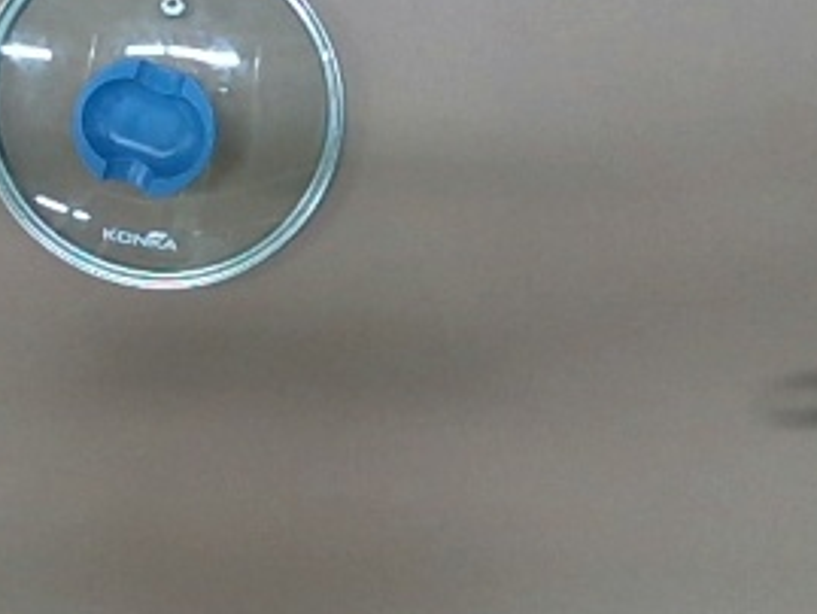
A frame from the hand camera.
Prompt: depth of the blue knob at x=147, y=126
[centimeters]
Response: Approximately 51.4 centimeters.

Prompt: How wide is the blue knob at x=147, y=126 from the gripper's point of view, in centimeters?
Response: It's about 6.3 centimeters across.

